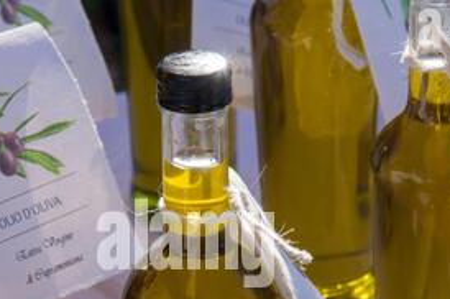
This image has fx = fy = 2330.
Operator: Confirm or deny: the black bottle cap at pixel (194,82) is wider than 4.6 centimeters. Write 1 for yes and 0 for no.
Robot: 0
Operator: Between the black bottle cap at pixel (194,82) and the hanging paper tag at pixel (12,166), which is further from where the shot was taken?
Robot: hanging paper tag
Operator: The black bottle cap at pixel (194,82) and the hanging paper tag at pixel (12,166): distance (centimetres)? Digits only.
Robot: 17.7
